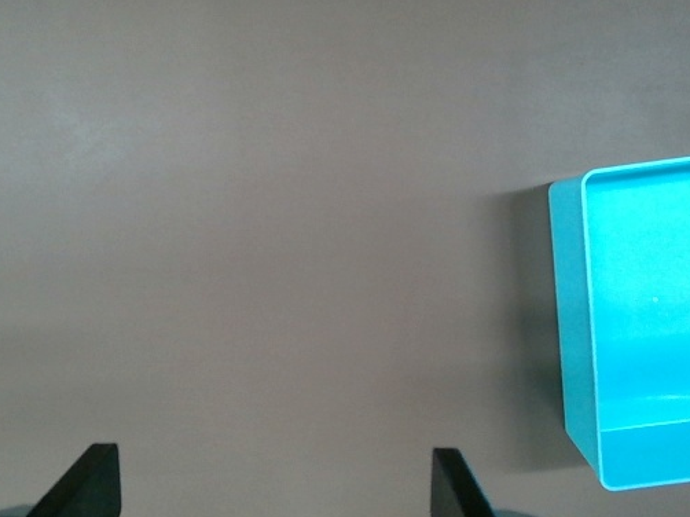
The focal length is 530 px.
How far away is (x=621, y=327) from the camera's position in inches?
24.41

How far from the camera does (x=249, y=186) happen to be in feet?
1.92

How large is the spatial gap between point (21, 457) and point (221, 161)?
428 millimetres

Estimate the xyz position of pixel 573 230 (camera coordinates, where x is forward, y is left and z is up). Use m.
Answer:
(0.538, -0.226, 0.028)

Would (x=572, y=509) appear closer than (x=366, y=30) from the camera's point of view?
No

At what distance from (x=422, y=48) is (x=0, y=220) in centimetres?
50.6

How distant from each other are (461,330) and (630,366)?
20.1 centimetres

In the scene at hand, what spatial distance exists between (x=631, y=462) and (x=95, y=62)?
0.72m

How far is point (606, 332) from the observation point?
2.034 ft

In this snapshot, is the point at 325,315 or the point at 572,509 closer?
the point at 325,315

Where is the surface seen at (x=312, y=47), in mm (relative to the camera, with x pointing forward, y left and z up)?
(572, 35, 227)

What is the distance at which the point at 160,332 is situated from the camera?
0.60 m

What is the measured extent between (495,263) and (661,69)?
0.27m

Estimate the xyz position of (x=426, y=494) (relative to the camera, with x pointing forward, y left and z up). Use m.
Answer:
(0.636, -0.097, -0.281)

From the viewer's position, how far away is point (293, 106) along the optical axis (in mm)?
578

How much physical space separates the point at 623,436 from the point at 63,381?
0.65 meters

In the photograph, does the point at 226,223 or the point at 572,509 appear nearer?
the point at 226,223

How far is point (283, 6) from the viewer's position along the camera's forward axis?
56.6cm

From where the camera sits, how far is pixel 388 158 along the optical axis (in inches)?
23.19

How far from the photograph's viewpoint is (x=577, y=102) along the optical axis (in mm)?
591

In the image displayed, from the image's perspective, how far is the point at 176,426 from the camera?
0.61 metres
